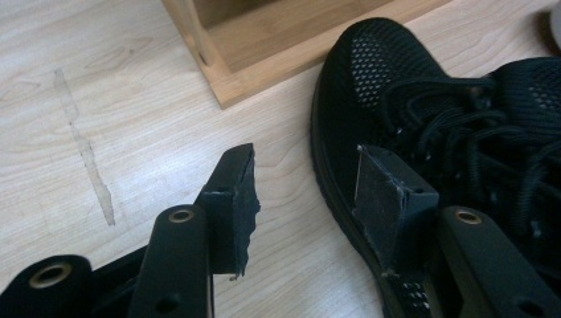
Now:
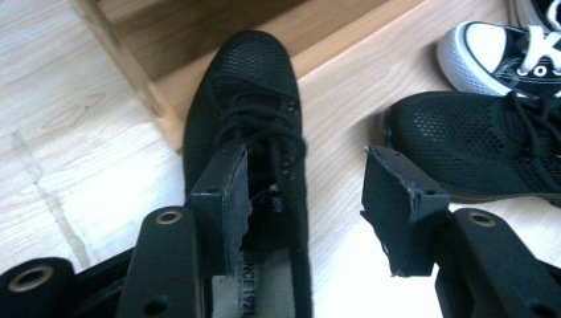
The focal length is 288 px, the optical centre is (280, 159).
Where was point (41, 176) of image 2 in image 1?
[77, 117]
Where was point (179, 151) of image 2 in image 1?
[224, 106]
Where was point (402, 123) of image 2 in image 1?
[510, 91]
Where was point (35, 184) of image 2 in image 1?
[69, 125]
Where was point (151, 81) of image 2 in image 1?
[203, 28]
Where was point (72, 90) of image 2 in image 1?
[119, 32]
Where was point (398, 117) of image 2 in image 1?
[505, 83]
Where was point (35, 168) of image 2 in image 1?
[72, 108]
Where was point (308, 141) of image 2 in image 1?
hidden
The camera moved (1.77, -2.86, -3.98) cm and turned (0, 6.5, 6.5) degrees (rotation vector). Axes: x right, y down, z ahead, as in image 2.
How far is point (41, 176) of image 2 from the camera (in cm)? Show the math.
In image 1: (77, 117)
Lens distortion: small
Without the rotation = (77, 117) rotated by (0, -6.5, -6.5) degrees = (20, 140)
Shift in y = 140 − 176 = -36 px
Pixels from centre = 140 − 159 = -19 px
Depth = (focal length × move down − pixels from centre × move ahead) ÷ shift = (288 × (-2.86) − (-19) × (-3.98)) ÷ (-36) = (-823.68 − 75.62) ÷ (-36) = -899.3 ÷ (-36) = 25.0 cm
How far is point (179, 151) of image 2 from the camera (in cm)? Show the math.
In image 1: (224, 106)
Lens distortion: small
Without the rotation = (224, 106) rotated by (0, -6.5, -6.5) degrees = (183, 113)
Shift in y = 113 − 151 = -38 px
Pixels from centre = 113 − 159 = -46 px
Depth = (focal length × move down − pixels from centre × move ahead) ÷ shift = (288 × (-2.86) − (-46) × (-3.98)) ÷ (-38) = (-823.68 − 183.08) ÷ (-38) = -1006.76 ÷ (-38) = 26.5 cm
